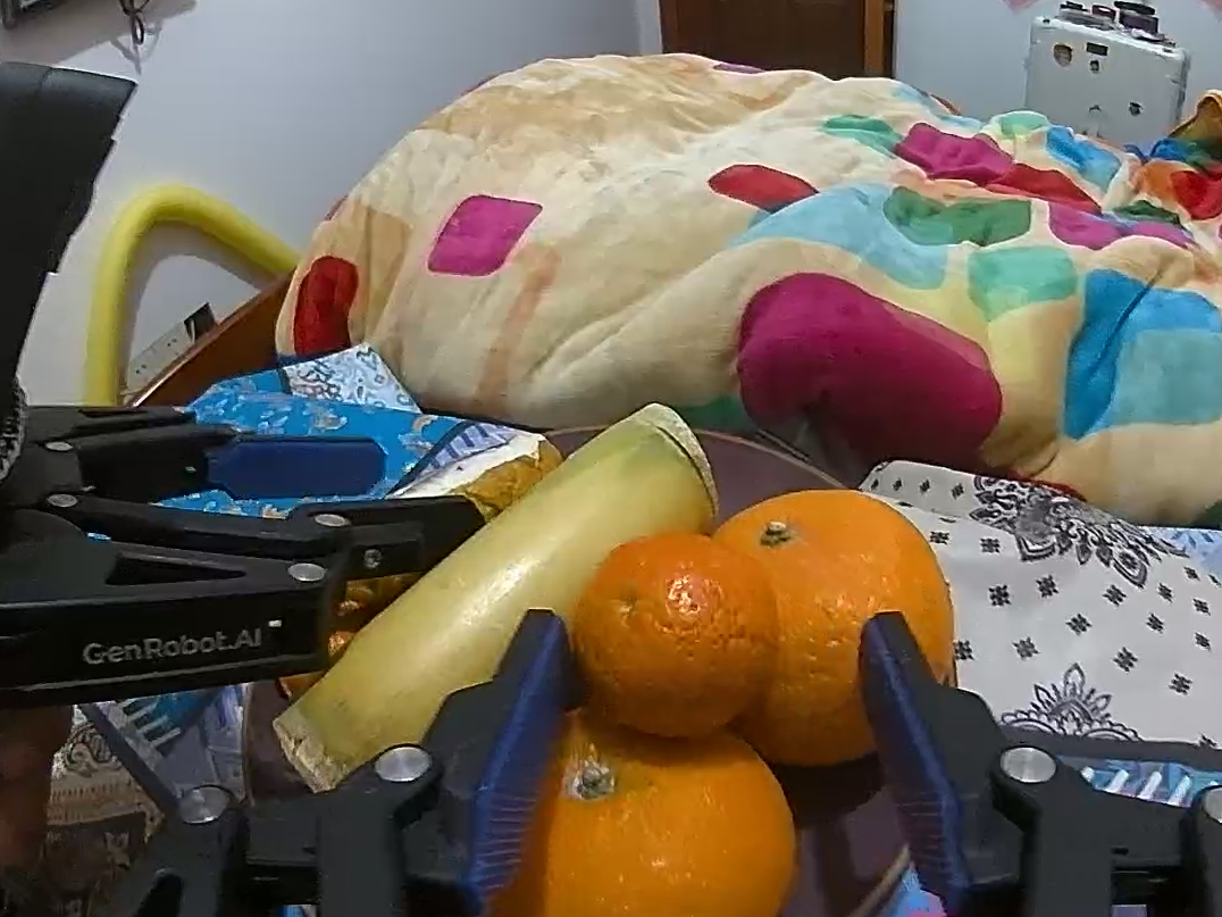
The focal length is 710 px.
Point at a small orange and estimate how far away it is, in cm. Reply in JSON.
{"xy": [672, 633], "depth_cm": 10.8}
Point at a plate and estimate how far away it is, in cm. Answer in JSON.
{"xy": [844, 913], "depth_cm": 11.7}
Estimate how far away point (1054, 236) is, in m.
0.467
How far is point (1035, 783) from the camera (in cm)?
6.9
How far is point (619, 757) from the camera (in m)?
0.114
